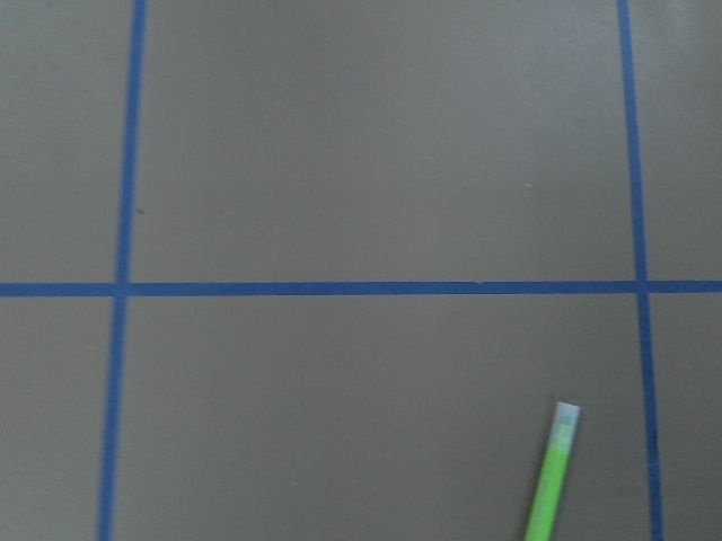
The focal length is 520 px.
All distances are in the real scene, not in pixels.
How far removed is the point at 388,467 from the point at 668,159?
34.0 cm

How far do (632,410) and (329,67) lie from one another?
363 millimetres

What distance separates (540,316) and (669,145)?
186 mm

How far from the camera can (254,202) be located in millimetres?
403

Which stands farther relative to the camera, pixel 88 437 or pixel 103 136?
pixel 103 136

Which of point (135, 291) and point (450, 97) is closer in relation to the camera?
point (135, 291)

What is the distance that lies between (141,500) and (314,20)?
0.390m

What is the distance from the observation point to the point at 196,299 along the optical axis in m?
0.391

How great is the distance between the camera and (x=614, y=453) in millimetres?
404

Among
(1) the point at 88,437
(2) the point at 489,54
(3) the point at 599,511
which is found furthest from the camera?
(2) the point at 489,54

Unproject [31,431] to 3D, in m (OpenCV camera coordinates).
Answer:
(-0.235, 0.113, 0.371)

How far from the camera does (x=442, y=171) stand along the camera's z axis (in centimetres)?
41.9

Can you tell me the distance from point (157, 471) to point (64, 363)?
10.3 centimetres

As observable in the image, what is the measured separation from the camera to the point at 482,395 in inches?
15.78

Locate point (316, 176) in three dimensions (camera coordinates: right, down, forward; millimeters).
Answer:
(-35, -76, 410)

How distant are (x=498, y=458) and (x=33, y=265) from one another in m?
0.374

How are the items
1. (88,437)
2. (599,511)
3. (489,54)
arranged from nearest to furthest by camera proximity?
(88,437) → (599,511) → (489,54)

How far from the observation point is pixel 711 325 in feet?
1.389

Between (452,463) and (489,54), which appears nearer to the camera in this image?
(452,463)

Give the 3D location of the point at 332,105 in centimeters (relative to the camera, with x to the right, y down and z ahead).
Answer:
(-2.3, -13.4, 41.8)

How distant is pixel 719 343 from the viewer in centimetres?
42.2

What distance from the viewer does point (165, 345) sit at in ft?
1.264

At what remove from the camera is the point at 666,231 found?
42.9 cm
